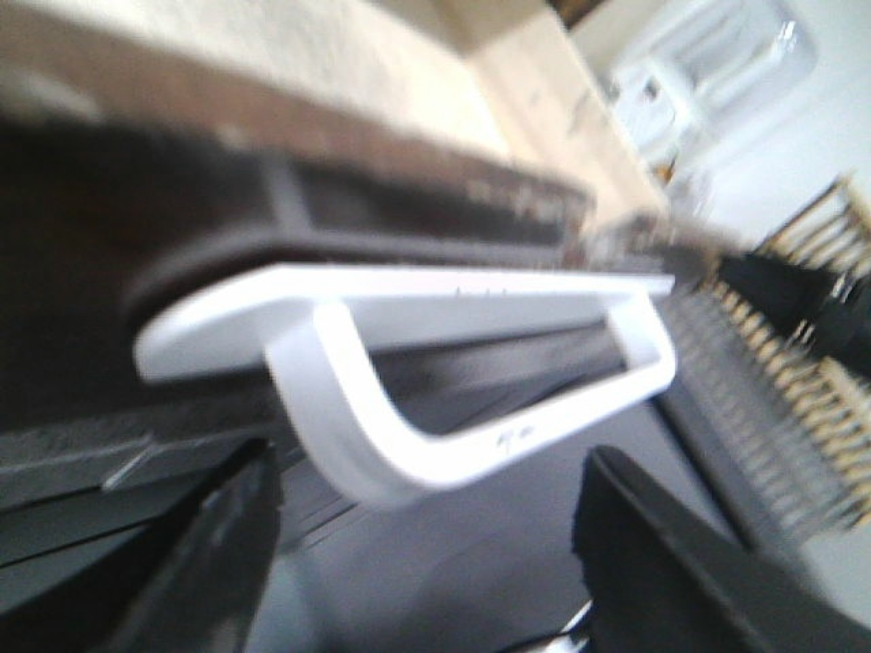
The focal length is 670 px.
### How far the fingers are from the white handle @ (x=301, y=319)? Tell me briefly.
The straight-line distance between the gripper tips and the white handle @ (x=301, y=319) is 4.0 cm.

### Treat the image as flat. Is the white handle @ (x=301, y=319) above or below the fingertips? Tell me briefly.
In the image, the white handle @ (x=301, y=319) is above the fingertips.

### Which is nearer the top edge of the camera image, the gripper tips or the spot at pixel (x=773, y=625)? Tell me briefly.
The gripper tips are closer to the top edge than the spot at pixel (x=773, y=625).

